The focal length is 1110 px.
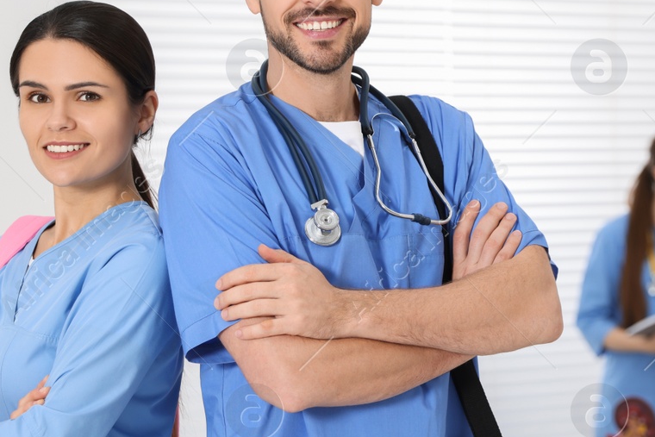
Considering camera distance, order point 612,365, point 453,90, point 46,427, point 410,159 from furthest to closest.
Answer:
point 453,90 → point 612,365 → point 410,159 → point 46,427

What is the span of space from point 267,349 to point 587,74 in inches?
120

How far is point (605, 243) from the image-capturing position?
331 centimetres

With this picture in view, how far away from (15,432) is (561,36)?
3.14 m

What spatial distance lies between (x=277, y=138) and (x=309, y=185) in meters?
0.09

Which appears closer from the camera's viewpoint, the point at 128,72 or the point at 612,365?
the point at 128,72

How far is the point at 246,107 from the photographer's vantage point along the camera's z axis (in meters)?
1.52

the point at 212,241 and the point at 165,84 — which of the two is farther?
the point at 165,84

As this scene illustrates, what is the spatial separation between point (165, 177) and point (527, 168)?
2.73 m

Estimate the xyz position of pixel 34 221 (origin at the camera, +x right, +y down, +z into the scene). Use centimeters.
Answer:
(-41, 0, 160)

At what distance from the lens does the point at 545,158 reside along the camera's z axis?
4.05 metres

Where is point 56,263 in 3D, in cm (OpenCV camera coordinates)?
(-34, 6, 146)

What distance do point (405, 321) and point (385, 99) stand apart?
1.29 feet

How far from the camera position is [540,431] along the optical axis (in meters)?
3.91

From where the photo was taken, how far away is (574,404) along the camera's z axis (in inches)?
154

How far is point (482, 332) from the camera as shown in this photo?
1415mm

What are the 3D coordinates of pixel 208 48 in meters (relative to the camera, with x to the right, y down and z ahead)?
(-0.38, -0.55, 3.68)

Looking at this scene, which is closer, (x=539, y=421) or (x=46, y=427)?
(x=46, y=427)

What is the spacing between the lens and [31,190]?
3.45 metres

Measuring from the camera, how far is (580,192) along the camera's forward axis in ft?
13.4

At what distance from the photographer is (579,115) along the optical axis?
4104mm

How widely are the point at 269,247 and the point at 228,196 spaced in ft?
0.27

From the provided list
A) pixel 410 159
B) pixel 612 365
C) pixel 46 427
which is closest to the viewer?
pixel 46 427
